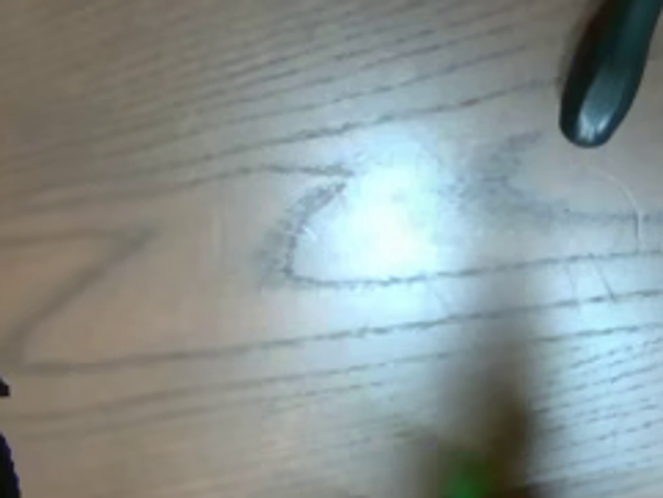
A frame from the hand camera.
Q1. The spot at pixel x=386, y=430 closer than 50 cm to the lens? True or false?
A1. True.

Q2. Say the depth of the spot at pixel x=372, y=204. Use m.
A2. Around 0.345 m.

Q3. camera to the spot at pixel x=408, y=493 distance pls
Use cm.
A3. Around 41.8 cm.

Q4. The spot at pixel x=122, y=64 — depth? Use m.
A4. Around 0.337 m.

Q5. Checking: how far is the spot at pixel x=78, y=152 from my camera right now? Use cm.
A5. Around 36.1 cm.

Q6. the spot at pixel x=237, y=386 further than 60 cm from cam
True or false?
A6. False.

